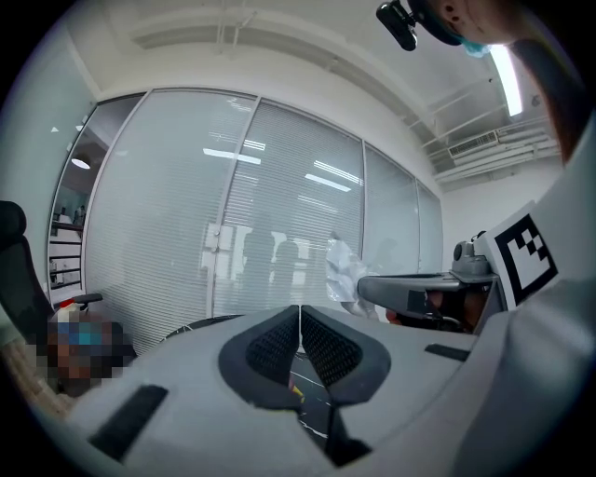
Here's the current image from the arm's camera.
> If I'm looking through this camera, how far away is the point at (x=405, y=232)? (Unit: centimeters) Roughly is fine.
approx. 137 centimeters
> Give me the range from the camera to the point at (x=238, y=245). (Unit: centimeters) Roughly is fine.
approx. 79 centimeters
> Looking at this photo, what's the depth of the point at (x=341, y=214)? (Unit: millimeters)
approx. 1067 millimeters
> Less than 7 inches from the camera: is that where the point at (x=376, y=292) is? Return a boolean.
true
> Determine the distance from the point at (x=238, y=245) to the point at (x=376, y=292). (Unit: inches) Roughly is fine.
approx. 31 inches
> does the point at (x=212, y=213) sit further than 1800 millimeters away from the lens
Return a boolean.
false
